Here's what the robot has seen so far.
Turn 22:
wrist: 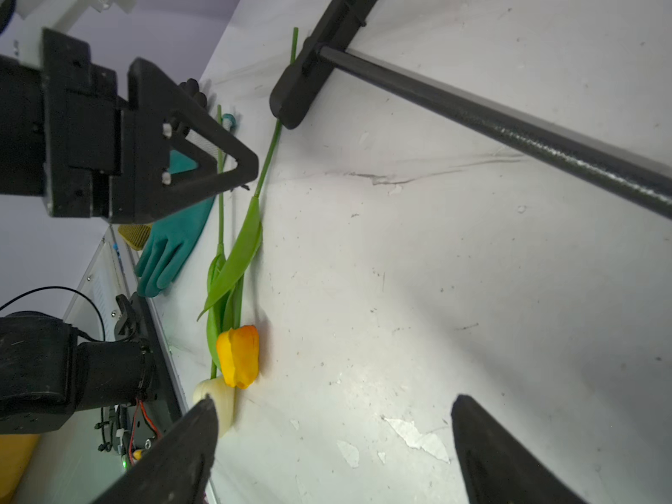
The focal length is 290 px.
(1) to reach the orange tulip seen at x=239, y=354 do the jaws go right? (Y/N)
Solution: N
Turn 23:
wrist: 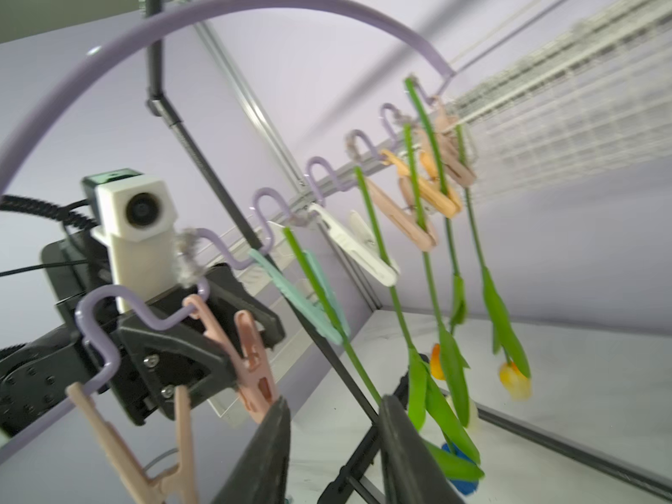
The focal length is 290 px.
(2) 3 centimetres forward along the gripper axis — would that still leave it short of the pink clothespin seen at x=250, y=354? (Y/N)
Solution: Y
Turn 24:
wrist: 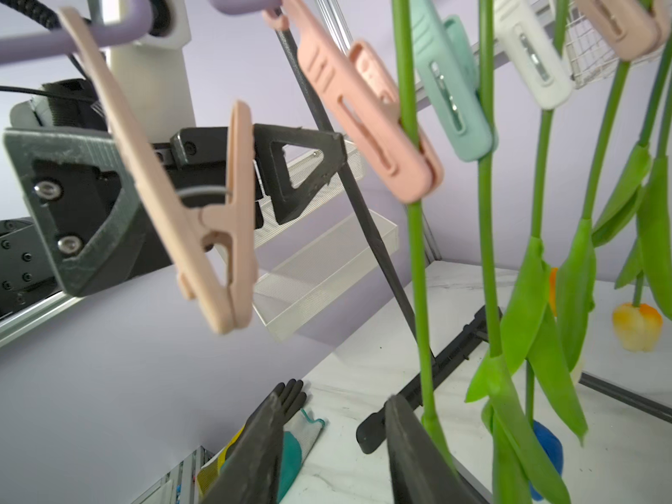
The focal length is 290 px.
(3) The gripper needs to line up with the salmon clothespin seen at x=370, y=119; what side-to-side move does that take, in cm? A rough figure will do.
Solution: right by 1 centimetre
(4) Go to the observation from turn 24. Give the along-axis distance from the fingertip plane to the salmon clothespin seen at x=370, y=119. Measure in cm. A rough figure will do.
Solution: 3 centimetres
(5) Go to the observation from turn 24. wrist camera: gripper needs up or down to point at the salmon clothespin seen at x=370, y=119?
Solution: up
